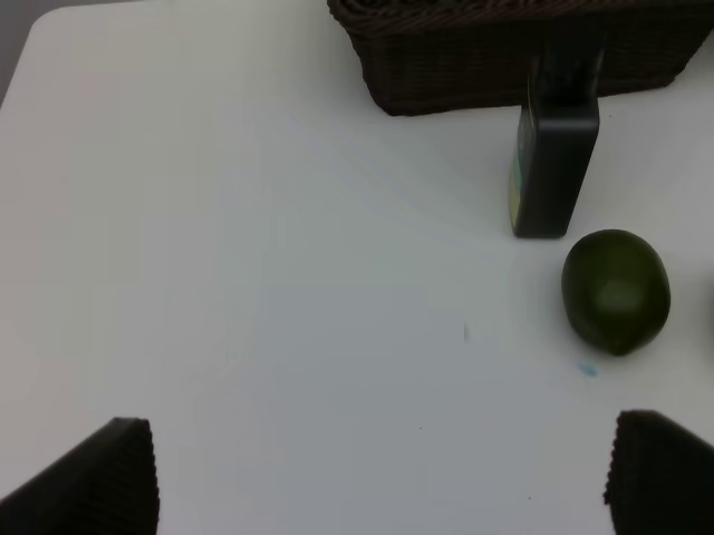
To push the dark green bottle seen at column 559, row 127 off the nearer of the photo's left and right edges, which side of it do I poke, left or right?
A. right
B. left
B

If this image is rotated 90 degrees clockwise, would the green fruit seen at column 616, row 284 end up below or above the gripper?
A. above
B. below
B

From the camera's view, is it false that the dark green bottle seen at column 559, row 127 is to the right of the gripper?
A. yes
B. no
B

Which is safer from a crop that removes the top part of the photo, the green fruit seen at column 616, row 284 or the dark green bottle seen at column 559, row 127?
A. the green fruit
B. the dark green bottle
A

